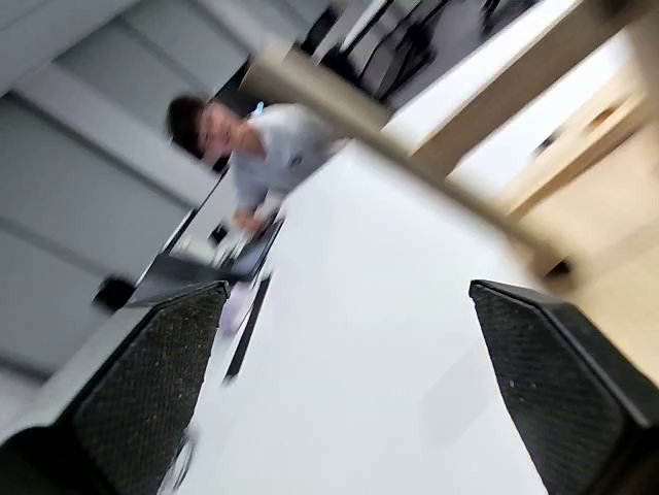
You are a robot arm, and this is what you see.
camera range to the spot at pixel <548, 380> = 6.4 cm
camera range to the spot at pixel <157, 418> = 6.5 cm
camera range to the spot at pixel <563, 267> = 20.7 cm
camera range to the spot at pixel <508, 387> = 8.1 cm
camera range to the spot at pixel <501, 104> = 16.3 cm
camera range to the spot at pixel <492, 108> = 16.4 cm
